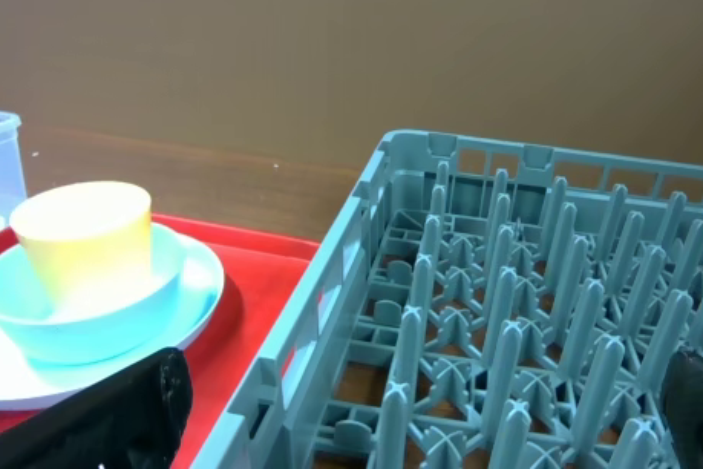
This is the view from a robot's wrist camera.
<question>The small yellow cup at pixel [83, 239] is on the left or the right of the end effector?</question>
<answer>Pretty sure it's left.</answer>
<question>Current distance from fingertips to the small light blue bowl at pixel [111, 301]? Measure in centimeters.</question>
<answer>Roughly 30.4 centimeters.</answer>
<question>In gripper-forward terms, how far away is the small yellow cup at pixel [83, 239] from the tips? Measure in centimeters.</question>
<answer>Around 17.9 centimeters to go.</answer>
